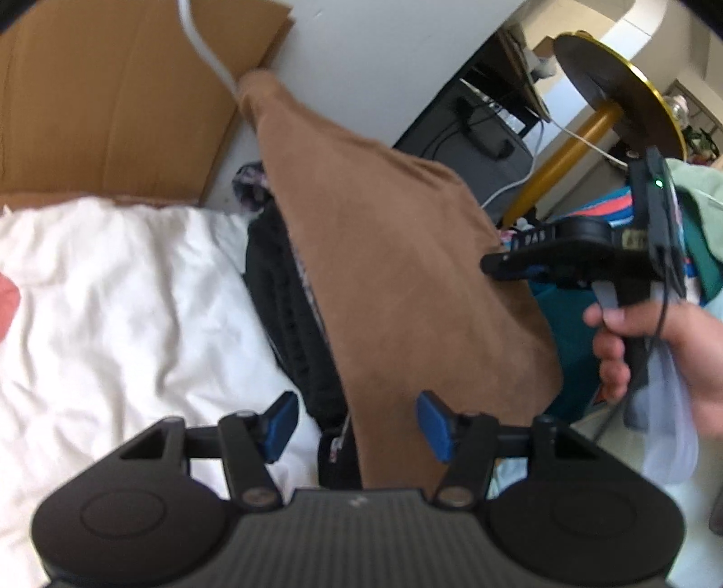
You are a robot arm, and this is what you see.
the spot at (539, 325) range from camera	28.0 cm.
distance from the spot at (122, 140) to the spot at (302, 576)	31.3 cm.
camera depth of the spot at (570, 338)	30.2 cm.
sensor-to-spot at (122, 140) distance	19.9 cm.
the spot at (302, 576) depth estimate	3.8 cm.
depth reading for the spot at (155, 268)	19.6 cm.
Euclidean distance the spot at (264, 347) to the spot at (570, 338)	29.9 cm.
